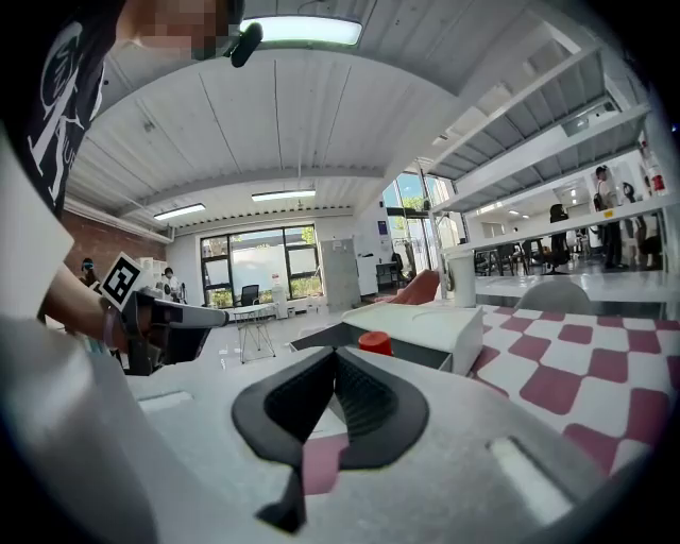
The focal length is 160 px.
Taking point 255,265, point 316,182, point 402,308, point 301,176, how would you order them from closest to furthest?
point 402,308
point 301,176
point 316,182
point 255,265

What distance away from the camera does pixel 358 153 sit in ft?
7.92

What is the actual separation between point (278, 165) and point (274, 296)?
2.94m

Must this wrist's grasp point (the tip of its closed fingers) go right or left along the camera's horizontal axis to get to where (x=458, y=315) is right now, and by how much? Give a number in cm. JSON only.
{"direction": "right", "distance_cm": 20.7}

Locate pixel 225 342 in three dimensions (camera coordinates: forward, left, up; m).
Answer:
(2.447, 2.014, -1.350)

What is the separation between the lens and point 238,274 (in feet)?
14.26

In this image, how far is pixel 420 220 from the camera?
568.4 cm

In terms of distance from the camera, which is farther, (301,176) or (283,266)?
(283,266)

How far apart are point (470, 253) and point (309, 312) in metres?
4.14

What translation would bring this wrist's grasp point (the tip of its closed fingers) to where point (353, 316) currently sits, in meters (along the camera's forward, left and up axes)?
(0.247, -0.045, -0.054)

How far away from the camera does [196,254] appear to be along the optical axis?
3.79 meters

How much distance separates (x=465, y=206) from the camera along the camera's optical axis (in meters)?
1.37

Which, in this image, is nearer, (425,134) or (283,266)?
(425,134)

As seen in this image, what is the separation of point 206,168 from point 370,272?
13.803 ft

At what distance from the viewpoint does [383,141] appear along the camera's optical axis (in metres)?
2.15

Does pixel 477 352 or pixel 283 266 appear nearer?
pixel 477 352

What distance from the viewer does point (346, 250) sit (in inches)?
167.65

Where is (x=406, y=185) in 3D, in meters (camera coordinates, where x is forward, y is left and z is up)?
(5.817, -2.854, 3.397)

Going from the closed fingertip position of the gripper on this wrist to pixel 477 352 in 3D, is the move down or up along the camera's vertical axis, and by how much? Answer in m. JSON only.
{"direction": "down", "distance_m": 0.084}

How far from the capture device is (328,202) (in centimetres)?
425.2

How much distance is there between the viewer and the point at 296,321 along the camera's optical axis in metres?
3.56

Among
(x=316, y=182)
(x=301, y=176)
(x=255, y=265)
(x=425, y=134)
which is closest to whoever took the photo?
(x=425, y=134)

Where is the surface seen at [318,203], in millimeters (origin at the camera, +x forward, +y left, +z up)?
(4204, 494, 1789)

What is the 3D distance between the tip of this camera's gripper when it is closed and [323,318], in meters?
3.65

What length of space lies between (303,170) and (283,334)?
3020 millimetres

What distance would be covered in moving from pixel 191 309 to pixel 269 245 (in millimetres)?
4825

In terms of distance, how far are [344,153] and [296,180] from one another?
0.96 m
